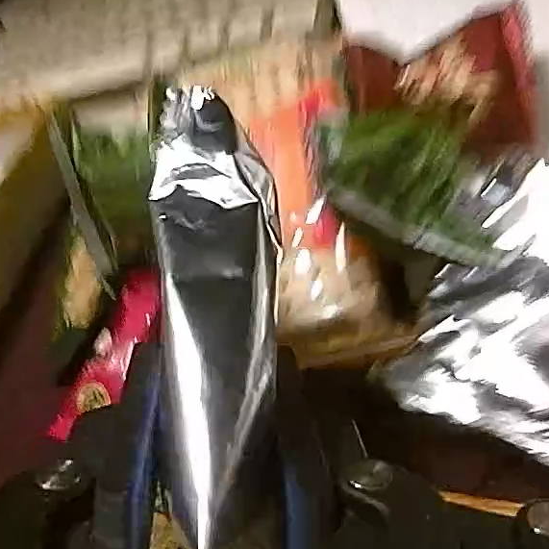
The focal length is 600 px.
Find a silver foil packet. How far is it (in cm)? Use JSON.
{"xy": [211, 193], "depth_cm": 10.9}
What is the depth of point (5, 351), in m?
0.242
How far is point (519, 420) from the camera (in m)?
0.107
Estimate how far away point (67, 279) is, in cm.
23.0
